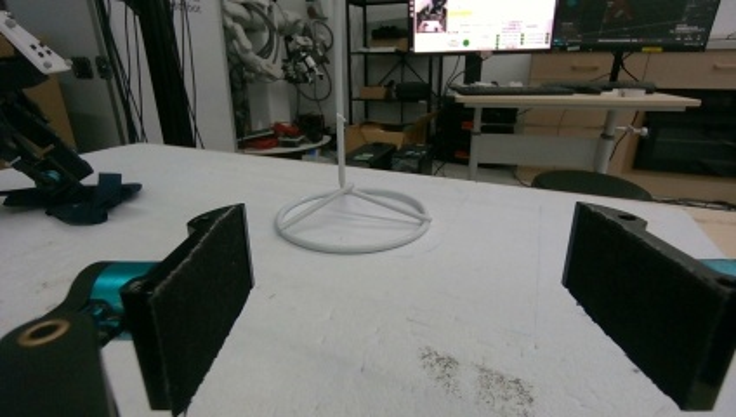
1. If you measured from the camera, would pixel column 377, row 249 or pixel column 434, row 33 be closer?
Pixel column 377, row 249.
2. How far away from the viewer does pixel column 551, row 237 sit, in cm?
About 30.4 cm.
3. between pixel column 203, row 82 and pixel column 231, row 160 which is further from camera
Pixel column 203, row 82.
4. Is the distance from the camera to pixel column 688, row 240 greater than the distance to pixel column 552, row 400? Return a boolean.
True
